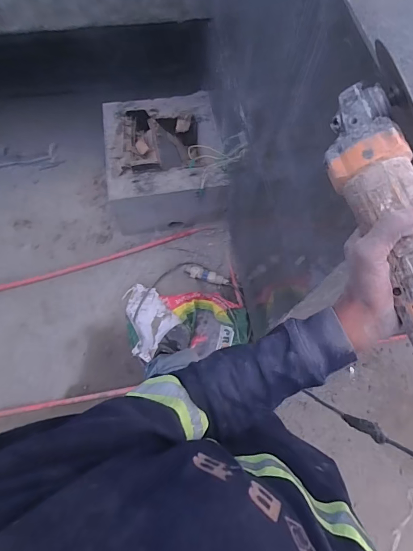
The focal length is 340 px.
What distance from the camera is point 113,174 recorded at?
140.9 cm

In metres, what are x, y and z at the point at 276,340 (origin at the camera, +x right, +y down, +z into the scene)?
(0.071, 0.066, 0.351)

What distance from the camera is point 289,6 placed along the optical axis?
2.122ft

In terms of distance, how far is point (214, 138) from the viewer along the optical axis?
1494 millimetres

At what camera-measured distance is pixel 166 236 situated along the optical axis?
1698 mm

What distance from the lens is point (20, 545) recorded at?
0.446 ft

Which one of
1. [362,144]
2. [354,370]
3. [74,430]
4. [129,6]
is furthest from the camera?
[354,370]

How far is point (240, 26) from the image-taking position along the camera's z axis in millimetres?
968

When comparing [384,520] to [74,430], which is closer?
[74,430]

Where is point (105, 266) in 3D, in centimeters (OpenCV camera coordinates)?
(-47.5, -4.3, 160.5)

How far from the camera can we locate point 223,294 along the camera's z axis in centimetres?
156.0

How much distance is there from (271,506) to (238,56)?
1.145m

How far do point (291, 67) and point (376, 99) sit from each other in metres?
0.445

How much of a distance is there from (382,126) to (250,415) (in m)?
0.311

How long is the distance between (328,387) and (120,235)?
1206 millimetres

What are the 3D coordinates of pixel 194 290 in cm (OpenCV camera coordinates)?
(-5.7, 6.9, 158.4)

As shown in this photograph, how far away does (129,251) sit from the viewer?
1.602 metres

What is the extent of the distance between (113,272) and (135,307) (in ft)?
0.699

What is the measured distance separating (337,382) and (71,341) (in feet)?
3.736

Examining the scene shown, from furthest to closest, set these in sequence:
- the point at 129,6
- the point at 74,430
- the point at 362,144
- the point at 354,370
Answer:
the point at 354,370 > the point at 129,6 > the point at 362,144 > the point at 74,430

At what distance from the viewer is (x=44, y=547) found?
0.141 m

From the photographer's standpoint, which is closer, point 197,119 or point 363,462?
point 363,462
